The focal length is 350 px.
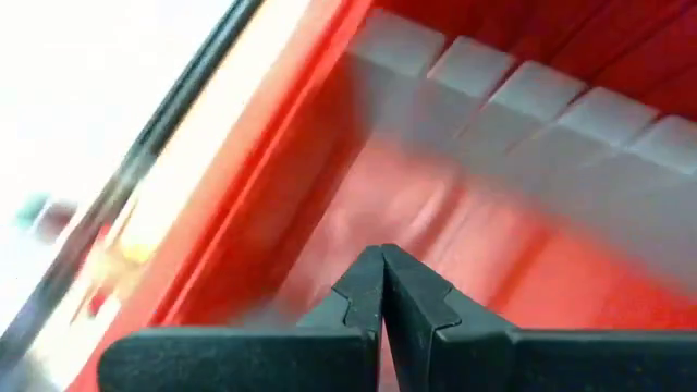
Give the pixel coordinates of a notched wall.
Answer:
(545, 120)

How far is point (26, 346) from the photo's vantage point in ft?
1.162

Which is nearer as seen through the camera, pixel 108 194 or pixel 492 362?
pixel 492 362

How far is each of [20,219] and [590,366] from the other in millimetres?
509

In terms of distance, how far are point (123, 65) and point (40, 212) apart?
182 millimetres

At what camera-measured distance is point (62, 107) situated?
0.386m

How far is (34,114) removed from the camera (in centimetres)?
38.8

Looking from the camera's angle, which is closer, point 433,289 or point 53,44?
point 433,289

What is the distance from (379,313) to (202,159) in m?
0.349

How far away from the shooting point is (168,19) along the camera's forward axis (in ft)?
1.265

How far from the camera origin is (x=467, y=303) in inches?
2.64

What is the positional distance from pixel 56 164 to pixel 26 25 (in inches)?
6.63

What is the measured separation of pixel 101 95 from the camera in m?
0.384

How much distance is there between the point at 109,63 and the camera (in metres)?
0.387

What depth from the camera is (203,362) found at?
0.035 meters

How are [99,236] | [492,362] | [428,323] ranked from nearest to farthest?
[492,362] < [428,323] < [99,236]

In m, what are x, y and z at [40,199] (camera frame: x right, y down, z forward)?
(-0.335, 0.001, 0.376)

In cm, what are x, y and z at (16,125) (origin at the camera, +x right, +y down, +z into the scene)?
(-37.1, -8.1, 38.8)
